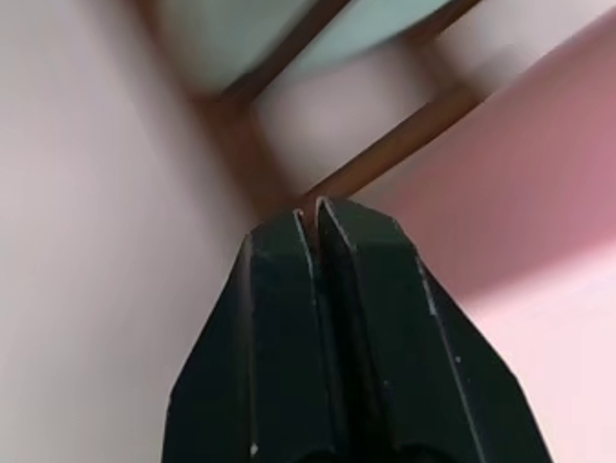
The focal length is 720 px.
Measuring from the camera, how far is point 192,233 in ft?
0.691

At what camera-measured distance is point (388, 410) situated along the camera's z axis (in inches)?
2.41

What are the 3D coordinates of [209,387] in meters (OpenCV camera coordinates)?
(-0.009, 0.014, 0.065)

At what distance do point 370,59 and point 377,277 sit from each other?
0.200 metres

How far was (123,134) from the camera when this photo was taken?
211mm

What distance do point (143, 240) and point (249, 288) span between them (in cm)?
13.6

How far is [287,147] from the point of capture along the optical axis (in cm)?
21.8

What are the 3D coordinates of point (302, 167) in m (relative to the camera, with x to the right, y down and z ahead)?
(-0.002, -0.020, 0.218)

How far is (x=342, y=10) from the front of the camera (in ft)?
0.601

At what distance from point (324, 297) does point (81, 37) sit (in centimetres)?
16.6

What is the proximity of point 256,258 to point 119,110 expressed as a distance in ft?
0.494

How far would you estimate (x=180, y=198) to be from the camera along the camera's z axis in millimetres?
213

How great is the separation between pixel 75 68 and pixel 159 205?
0.161 feet

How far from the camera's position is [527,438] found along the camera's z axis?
6.4 cm

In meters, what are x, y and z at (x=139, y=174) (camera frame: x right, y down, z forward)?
(-0.050, -0.017, 0.209)

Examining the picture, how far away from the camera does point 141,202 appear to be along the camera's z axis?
20.7 cm

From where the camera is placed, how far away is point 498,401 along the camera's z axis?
66mm
